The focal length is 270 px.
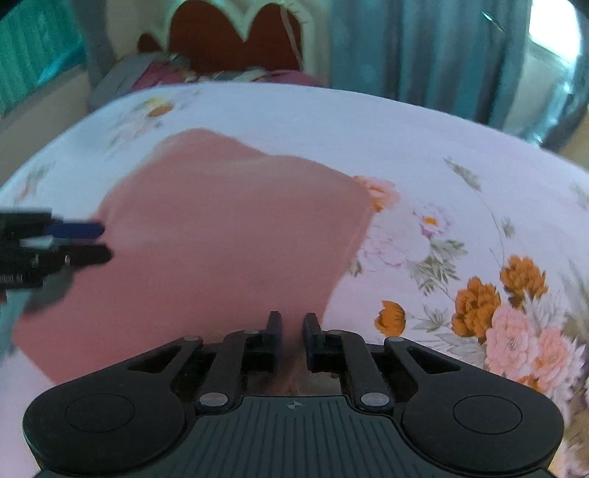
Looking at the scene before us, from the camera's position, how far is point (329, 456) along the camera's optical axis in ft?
0.131

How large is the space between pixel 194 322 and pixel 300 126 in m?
0.286

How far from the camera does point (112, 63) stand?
1217 mm

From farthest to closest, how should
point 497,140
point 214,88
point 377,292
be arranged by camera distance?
point 214,88, point 497,140, point 377,292

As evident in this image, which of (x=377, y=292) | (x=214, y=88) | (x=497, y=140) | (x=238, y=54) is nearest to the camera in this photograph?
(x=377, y=292)

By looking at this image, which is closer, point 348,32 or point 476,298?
point 476,298

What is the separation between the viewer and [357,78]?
100.3 centimetres

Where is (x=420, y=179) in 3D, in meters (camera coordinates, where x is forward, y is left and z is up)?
(0.250, -0.130, 0.075)

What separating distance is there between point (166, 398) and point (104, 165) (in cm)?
39.3

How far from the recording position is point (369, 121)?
0.331m

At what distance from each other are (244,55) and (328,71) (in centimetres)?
45.5

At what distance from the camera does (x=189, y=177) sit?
198 mm

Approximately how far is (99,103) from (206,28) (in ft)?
2.518

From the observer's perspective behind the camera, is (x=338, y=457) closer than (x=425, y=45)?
Yes

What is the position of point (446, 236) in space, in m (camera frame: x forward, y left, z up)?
(0.199, -0.125, 0.014)

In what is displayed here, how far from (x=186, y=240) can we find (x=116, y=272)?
0.055 metres

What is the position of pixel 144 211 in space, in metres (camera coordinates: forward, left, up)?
(0.179, 0.110, 0.031)

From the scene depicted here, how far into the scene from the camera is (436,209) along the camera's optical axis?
22.0 centimetres

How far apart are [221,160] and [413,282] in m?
0.179

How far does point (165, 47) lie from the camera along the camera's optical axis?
1.198m

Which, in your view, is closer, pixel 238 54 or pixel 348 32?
pixel 348 32

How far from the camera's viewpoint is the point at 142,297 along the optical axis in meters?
0.145

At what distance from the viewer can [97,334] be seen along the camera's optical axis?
0.138m
